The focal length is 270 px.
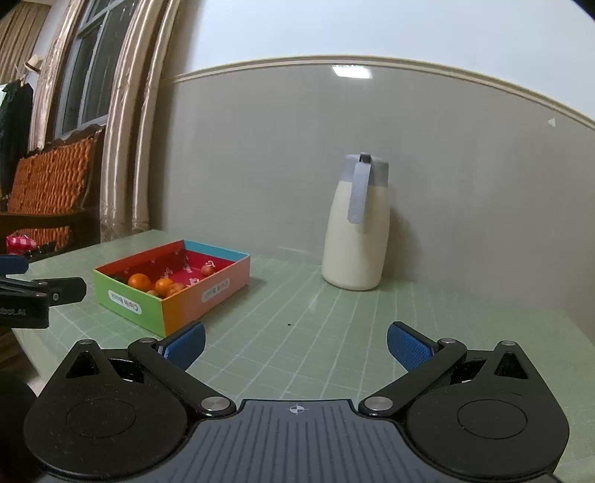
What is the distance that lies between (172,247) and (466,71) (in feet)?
2.662

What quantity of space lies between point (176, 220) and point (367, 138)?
2.139 ft

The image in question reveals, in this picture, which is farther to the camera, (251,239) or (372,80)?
(251,239)

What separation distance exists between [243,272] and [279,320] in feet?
0.418

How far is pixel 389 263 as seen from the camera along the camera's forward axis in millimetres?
656

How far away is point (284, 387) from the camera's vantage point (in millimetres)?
270

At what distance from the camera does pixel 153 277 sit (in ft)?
1.594

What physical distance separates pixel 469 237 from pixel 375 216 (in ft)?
0.905

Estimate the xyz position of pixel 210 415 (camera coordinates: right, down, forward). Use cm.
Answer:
(-1.9, 3.6, 5.3)

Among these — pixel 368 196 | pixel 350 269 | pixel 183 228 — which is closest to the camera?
pixel 368 196

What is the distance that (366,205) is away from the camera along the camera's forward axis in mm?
492

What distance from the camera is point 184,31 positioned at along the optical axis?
29.35 inches

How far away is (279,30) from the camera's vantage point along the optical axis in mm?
633

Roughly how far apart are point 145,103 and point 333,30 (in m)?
0.630

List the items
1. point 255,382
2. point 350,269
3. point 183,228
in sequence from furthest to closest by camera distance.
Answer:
point 183,228 > point 350,269 > point 255,382

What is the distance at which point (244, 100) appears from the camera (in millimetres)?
702

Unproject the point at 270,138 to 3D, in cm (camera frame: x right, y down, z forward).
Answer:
(-6.5, -31.9, 69.9)

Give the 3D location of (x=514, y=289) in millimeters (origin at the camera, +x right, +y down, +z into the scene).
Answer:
(562, 84, 545)

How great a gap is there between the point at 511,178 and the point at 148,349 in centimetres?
74.0

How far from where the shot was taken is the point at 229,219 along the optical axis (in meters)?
0.795

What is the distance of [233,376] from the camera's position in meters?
0.277

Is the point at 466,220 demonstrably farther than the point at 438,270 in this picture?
No

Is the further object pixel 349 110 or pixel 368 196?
pixel 349 110
